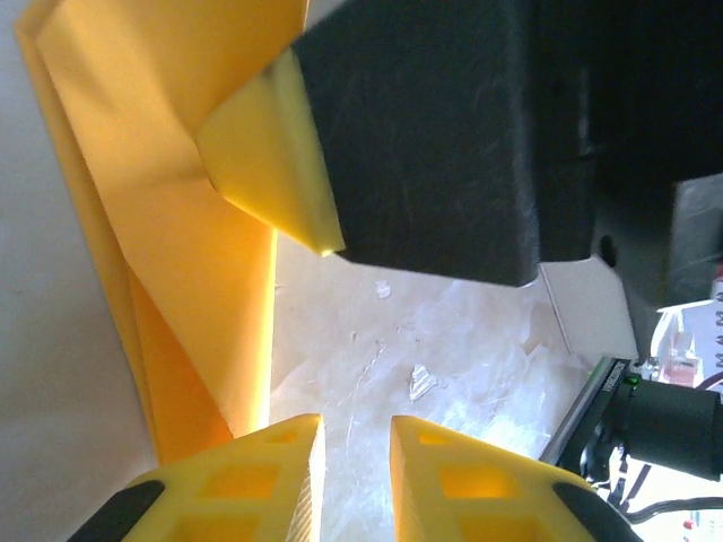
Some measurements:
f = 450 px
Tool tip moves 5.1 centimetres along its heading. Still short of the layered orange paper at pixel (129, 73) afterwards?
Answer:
No.
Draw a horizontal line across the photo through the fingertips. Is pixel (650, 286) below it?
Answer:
No.
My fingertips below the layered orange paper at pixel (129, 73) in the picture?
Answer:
Yes.
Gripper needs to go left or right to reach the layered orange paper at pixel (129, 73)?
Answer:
Left.
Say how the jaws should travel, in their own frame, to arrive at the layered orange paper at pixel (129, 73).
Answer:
4.8 centimetres left, 6.9 centimetres up and 3.1 centimetres forward.
